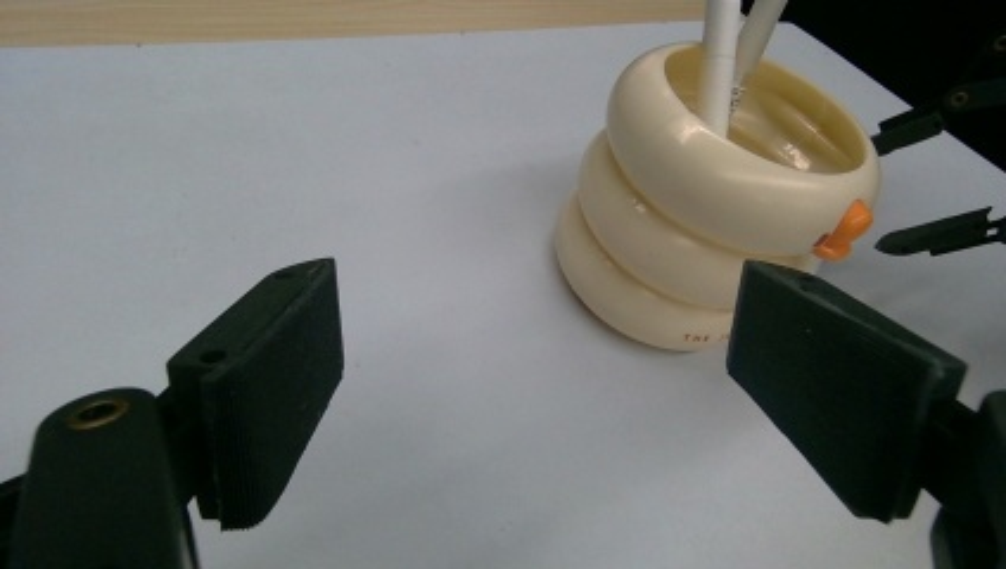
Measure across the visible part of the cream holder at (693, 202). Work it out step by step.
Physical size ≈ 12.6 cm
Opposite edges: (660, 344), (778, 67)
Size in pixels = √((778 − 660)² + (344 − 67)²) = 301 px
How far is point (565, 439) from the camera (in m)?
0.196
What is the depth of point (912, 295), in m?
0.300
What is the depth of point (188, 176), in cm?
23.3
